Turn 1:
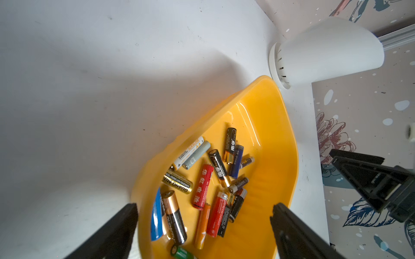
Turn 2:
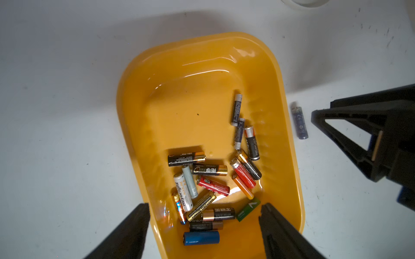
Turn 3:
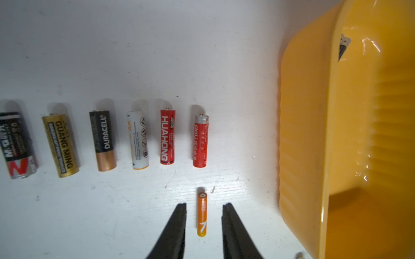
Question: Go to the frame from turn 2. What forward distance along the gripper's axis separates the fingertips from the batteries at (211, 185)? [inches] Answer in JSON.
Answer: {"value_in": 3.2}

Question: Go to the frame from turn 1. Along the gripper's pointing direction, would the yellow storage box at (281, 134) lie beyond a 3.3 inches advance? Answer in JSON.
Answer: {"value": true}

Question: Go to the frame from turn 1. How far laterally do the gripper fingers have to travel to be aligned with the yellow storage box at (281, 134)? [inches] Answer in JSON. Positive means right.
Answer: {"right_in": 5.0}

